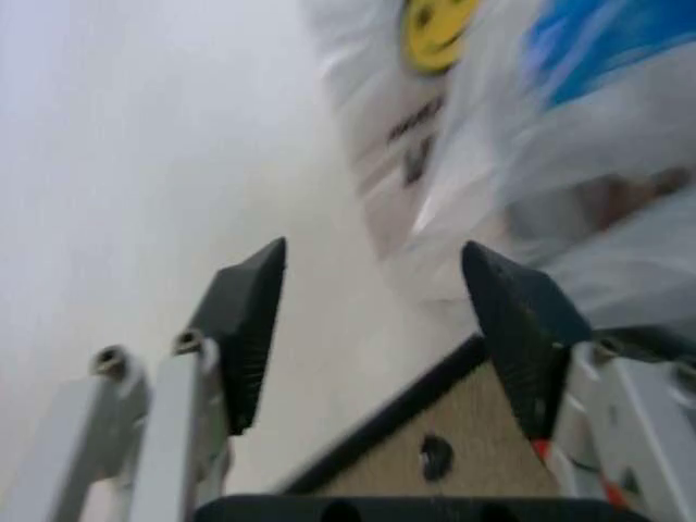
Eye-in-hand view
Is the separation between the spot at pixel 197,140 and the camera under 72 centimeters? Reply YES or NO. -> YES
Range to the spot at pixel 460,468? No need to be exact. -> roughly 50 centimeters
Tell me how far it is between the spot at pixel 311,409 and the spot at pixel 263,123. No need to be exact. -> roughly 32 centimeters
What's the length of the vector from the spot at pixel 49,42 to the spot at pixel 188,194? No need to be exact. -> roughly 15 centimeters
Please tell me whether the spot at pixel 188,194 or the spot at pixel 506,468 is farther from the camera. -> the spot at pixel 506,468
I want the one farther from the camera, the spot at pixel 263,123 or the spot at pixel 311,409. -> the spot at pixel 311,409
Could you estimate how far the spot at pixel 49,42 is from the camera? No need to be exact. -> roughly 31 centimeters
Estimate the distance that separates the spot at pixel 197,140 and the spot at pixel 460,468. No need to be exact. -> roughly 47 centimeters
